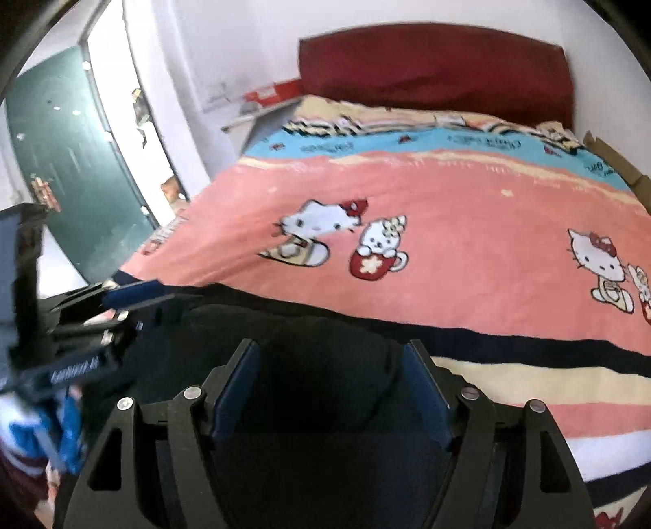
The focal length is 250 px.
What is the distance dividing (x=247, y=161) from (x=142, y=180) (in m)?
1.45

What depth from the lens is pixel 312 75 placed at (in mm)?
1022

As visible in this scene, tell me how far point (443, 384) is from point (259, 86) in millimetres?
1674

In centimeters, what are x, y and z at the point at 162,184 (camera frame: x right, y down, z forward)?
(-172.4, -95.2, 200.9)

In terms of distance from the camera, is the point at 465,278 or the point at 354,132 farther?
the point at 354,132

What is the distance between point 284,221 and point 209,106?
1.01 metres

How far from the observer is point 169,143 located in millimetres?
961

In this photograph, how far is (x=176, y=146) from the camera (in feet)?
3.17

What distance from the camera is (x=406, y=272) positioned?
34.1 cm

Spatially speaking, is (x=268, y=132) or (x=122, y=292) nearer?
(x=122, y=292)

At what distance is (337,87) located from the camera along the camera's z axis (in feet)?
3.36

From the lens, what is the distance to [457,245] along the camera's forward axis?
347 mm

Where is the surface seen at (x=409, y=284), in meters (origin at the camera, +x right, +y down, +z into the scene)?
(0.105, 0.009, 0.326)

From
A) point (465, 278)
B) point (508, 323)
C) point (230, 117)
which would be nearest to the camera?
point (508, 323)

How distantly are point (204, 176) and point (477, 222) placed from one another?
1.21 metres

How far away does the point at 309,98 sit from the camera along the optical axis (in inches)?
43.24

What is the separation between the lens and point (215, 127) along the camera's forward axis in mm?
1003
